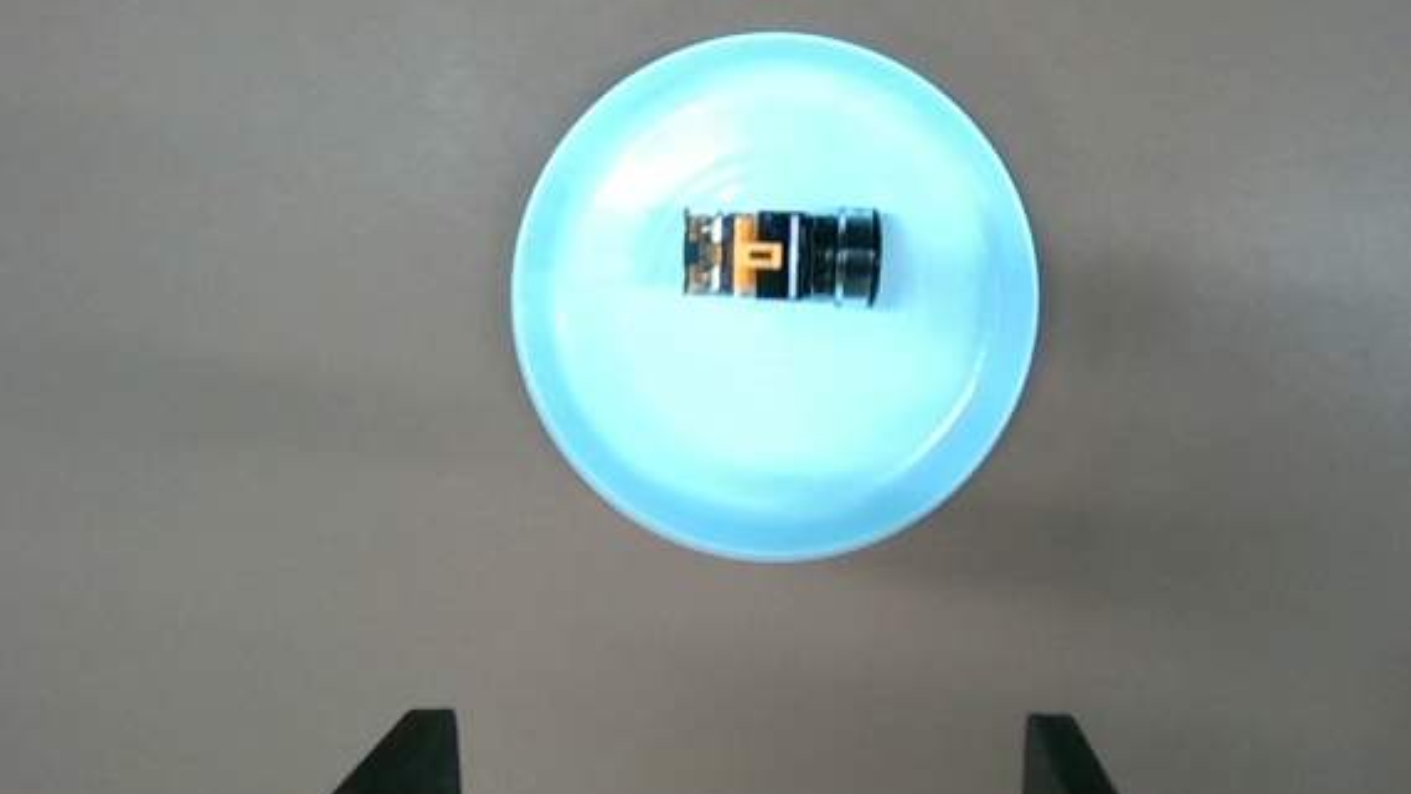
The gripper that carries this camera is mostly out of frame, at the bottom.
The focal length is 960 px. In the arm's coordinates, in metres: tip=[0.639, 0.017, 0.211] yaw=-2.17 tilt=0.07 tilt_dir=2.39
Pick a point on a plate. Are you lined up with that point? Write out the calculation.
Plate: at (747, 470)
Spot straight below the gripper: (779, 488)
Offset right in the image ≈ -0.012 m
Offset up in the image ≈ 0.007 m
Image right, in the arm's axes = (cos(yaw), sin(yaw)) = (cos(-2.17), sin(-2.17)) = (-0.564, -0.826)
Image up, in the arm's axes = (-sin(yaw), cos(yaw)) = (0.826, -0.564)
Move = offset right × image right + offset up × image up = -0.012 × (-0.564, -0.826) + 0.007 × (0.826, -0.564) = (0.013, 0.006) m
Target = tip + move = (0.639, 0.017) + (0.013, 0.006) = (0.652, 0.023) m
Distance to move = √(0.013² + 0.006²) = 0.014 m
Lined up (within 0.02 m)? 0.014 < 0.02, so yes
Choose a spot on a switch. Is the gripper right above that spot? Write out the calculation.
Switch: at (782, 259)
Spot straight below the gripper: (779, 488)
Offset right in the image ≈ 0.004 m
Offset up in the image ≈ 0.085 m
Image right, in the arm's axes = (cos(yaw), sin(yaw)) = (cos(-2.17), sin(-2.17)) = (-0.564, -0.826)
Image up, in the arm's axes = (-sin(yaw), cos(yaw)) = (0.826, -0.564)
Move = offset right × image right + offset up × image up = 0.004 × (-0.564, -0.826) + 0.085 × (0.826, -0.564) = (0.068, -0.051) m
Target = tip + move = (0.639, 0.017) + (0.068, -0.051) = (0.707, -0.034) m
Distance to move = √(0.068² + (-0.051)²) = 0.085 m
Lined up (within 0.02 m)? 0.085 ≥ 0.02, so no
